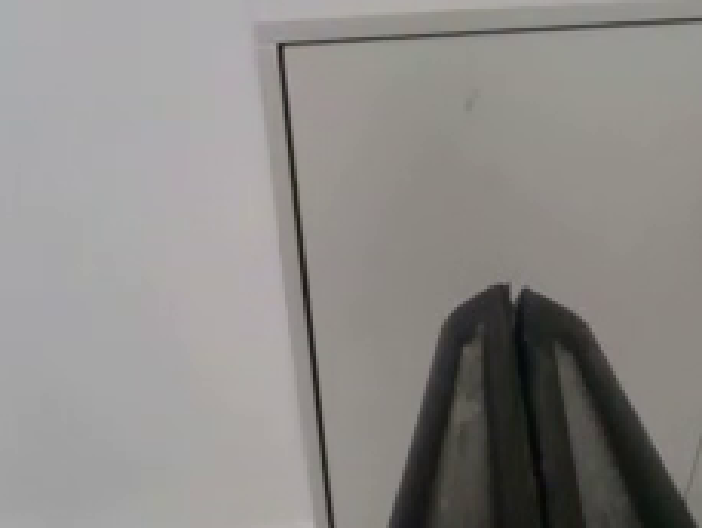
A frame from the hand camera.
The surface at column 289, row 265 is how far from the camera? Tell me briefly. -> 47.3 cm, roughly.
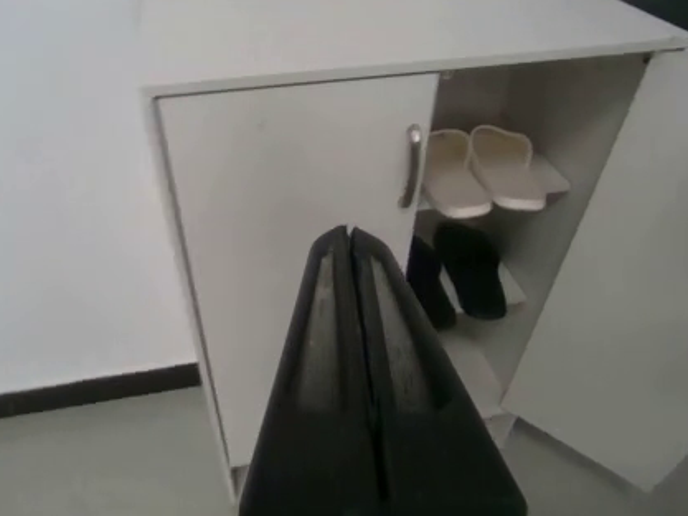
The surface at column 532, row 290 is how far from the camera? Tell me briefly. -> 79.3 cm, roughly.
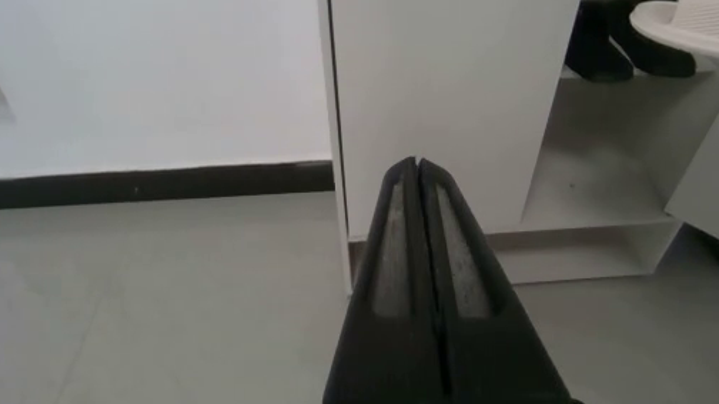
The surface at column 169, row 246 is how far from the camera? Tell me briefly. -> 80.0 cm, roughly.
